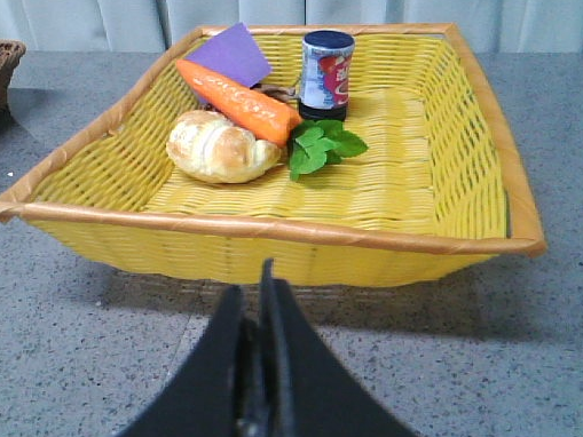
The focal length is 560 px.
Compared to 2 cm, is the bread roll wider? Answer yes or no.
Yes
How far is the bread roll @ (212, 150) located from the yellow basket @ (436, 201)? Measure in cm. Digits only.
16.8
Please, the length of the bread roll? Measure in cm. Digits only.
7.8
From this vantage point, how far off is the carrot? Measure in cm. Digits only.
46.7
